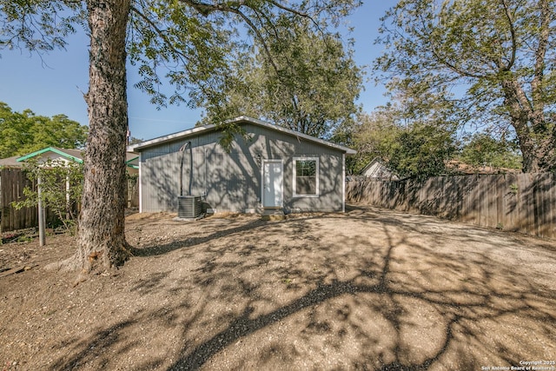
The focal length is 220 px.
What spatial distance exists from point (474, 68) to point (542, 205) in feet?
15.8

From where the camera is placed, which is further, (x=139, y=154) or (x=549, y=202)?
(x=139, y=154)

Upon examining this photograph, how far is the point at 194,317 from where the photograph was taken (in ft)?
7.78

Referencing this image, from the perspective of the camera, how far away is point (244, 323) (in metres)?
2.28

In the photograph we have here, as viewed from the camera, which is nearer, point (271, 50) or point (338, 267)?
point (338, 267)

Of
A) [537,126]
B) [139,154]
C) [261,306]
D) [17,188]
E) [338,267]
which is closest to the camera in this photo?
[261,306]

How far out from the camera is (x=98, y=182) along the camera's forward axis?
10.4ft

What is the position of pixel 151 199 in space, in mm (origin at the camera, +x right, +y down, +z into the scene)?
(-5003, 550, 8711)

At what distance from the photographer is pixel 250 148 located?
8.78m

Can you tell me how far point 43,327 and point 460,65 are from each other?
11462mm

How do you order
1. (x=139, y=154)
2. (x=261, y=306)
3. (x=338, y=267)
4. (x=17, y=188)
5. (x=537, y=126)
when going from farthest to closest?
1. (x=139, y=154)
2. (x=537, y=126)
3. (x=17, y=188)
4. (x=338, y=267)
5. (x=261, y=306)

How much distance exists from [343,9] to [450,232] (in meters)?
6.50

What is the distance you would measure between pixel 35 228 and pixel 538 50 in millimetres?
14841

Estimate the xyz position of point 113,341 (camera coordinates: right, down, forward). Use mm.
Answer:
(-1556, 1470, 2080)

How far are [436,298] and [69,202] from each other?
6926 millimetres

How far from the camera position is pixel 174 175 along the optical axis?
873 cm

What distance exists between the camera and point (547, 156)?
659 cm

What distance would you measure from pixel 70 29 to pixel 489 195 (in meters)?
12.4

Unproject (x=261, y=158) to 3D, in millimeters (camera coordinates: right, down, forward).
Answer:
(-642, -1076, 8797)

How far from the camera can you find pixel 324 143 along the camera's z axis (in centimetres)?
870

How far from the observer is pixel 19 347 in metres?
2.03

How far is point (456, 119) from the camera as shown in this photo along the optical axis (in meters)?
8.12
